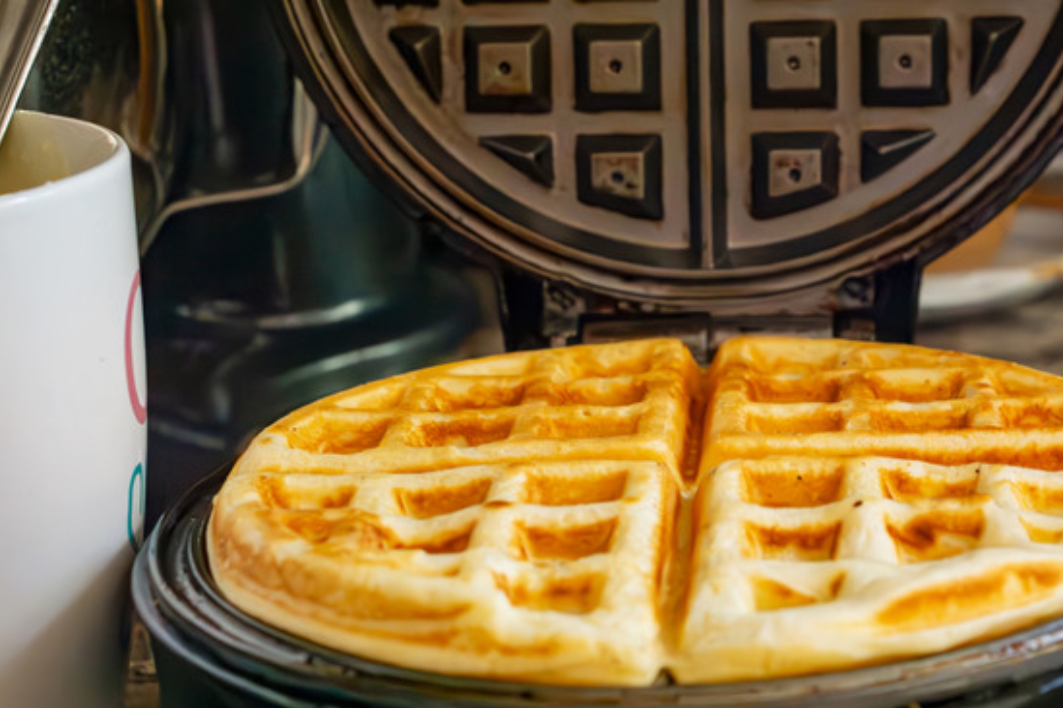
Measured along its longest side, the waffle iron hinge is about 9.6 centimeters.
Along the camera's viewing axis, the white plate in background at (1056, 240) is 69.4 centimeters out.
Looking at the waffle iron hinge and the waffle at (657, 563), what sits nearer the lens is the waffle.
